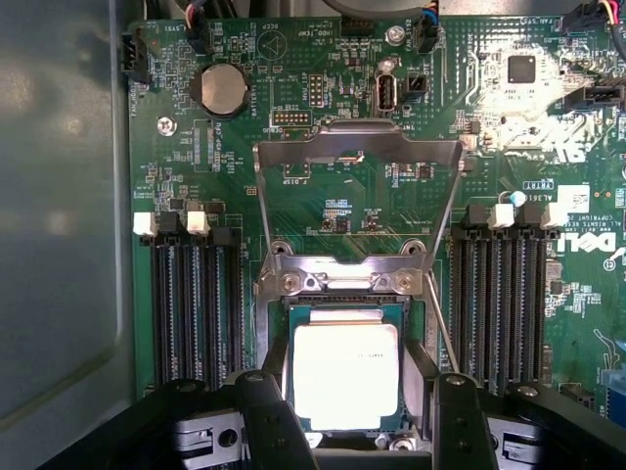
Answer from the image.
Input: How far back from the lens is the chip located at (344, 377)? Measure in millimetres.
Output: It's about 154 mm away.
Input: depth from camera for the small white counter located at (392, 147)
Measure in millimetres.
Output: I don't see any small white counter in this image.
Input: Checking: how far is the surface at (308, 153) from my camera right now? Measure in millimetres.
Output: Around 110 mm.
